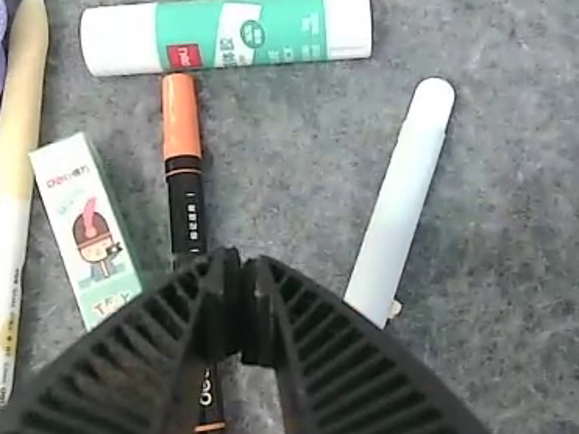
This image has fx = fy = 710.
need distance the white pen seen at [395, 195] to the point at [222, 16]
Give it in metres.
0.068m.
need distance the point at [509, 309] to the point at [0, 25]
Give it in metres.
0.157m.
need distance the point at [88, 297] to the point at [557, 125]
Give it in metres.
0.134m.
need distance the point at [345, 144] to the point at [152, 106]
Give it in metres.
0.058m.
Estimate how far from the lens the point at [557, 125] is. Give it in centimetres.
19.6cm.
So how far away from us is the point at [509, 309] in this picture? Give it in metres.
0.186m.
